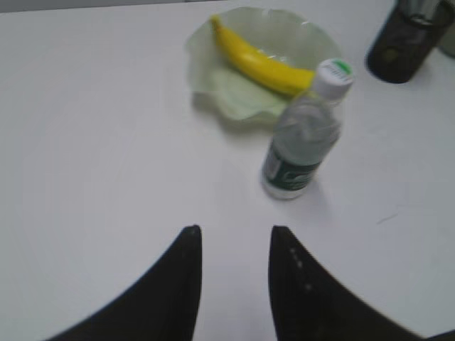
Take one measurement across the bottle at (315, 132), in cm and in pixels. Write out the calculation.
Actual size ~ 5.5 cm
Edge pixels: (283, 112), (333, 144)
Size in pixels = sqrt((333 - 283)**2 + (144 - 112)**2) = 59 px
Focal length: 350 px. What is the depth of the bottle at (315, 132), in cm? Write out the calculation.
Distance = focal length * actual size / size in pixels = 350 * 5.5 / 59 = 32.6 cm
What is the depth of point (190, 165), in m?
0.420
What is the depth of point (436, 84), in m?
0.533
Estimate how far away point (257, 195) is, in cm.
40.3
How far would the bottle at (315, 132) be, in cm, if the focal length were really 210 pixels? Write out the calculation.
Distance = focal length * actual size / size in pixels = 210 * 5.5 / 59 = 19.6 cm
